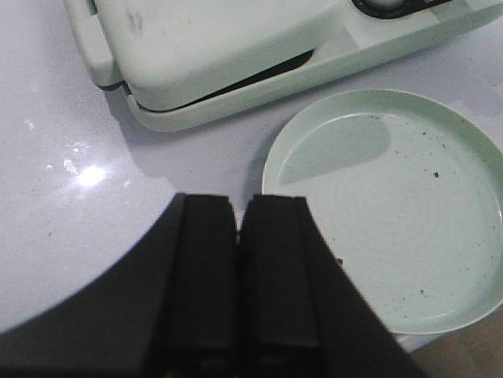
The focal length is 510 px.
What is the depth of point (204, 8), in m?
0.34
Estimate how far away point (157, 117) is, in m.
0.35
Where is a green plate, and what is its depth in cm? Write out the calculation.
Pixel: (417, 201)
Edges: (319, 102), (501, 301)
Span in the image = √((501 - 319)² + (301 - 102)²) = 270 px
Physical span ≈ 18.3 cm
Depth = focal length × physical span / span in the image = 510 × 18.3 / 270 = 34.6 cm
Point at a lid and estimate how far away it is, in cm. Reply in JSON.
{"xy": [202, 9], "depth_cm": 34.3}
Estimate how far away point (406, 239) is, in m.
0.36
